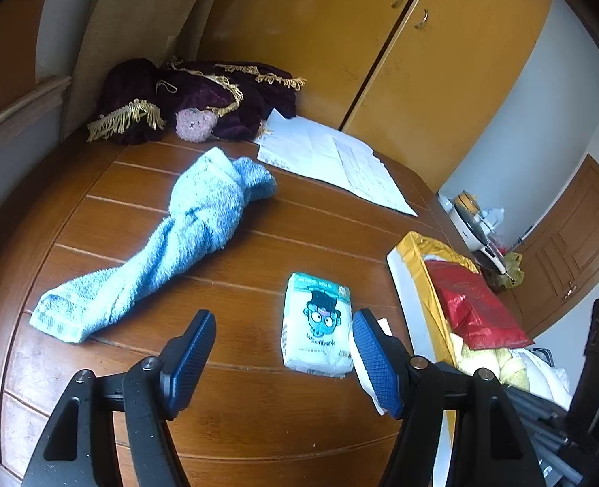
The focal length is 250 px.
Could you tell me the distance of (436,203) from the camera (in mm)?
579

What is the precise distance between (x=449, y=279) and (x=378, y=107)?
1.629ft

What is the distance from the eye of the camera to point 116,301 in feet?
0.39

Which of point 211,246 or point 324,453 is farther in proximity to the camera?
point 211,246

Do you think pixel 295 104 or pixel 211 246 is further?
pixel 295 104

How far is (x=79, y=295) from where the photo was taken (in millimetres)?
114

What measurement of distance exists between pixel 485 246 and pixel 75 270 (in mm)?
1494

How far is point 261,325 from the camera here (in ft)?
0.57

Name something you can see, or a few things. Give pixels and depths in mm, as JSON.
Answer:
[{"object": "table", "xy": [235, 420], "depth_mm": 121}]

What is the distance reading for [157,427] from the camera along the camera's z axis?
43mm

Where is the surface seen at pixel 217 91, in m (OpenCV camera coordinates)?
(-0.117, -0.225, 0.305)

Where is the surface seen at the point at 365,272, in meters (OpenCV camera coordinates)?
(0.072, 0.031, 0.264)

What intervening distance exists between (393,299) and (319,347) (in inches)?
5.18

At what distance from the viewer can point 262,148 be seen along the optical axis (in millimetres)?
356

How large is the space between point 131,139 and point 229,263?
216mm

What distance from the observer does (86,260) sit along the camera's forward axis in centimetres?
13.9

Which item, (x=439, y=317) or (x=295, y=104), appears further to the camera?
(x=295, y=104)

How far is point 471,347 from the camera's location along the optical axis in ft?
0.50
